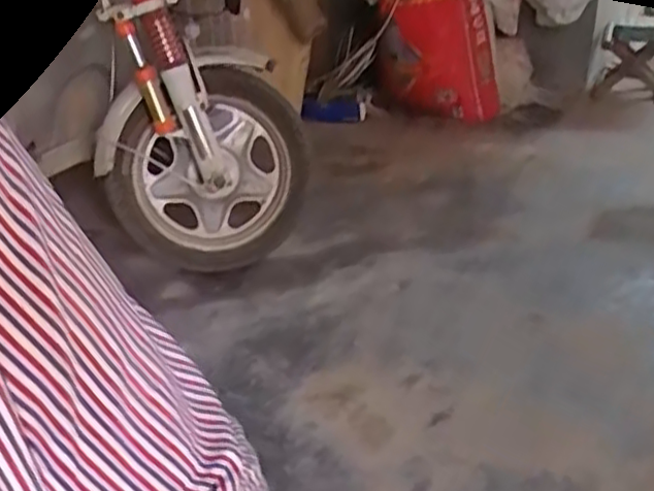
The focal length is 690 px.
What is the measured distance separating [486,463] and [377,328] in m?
0.363

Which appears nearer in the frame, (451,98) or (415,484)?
(415,484)

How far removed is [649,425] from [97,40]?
120.7 centimetres

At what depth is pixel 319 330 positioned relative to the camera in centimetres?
121.5

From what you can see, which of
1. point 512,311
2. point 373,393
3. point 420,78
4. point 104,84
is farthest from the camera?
point 420,78

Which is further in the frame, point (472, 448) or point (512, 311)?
point (512, 311)

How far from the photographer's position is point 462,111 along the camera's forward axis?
2.518 meters

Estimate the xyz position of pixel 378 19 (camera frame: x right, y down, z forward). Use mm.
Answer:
(176, -781, 2393)

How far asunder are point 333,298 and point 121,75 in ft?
1.991

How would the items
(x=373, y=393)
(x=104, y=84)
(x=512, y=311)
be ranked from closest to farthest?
(x=373, y=393)
(x=512, y=311)
(x=104, y=84)

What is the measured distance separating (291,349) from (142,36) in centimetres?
63.6

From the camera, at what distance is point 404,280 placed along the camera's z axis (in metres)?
1.388

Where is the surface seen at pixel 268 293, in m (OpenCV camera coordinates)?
(-0.119, 0.098, 1.413)

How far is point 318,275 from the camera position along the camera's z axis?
1392 millimetres

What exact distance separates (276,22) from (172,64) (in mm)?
1199

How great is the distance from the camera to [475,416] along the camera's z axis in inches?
39.70

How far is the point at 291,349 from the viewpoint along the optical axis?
1.184m

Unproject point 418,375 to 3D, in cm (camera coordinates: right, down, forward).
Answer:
(14.5, 20.8, 110.4)

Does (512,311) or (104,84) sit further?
(104,84)

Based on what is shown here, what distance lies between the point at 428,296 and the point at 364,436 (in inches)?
12.57

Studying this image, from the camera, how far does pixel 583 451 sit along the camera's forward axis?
3.068 feet

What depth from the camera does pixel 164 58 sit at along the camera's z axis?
129.9 cm

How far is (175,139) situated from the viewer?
139.4cm
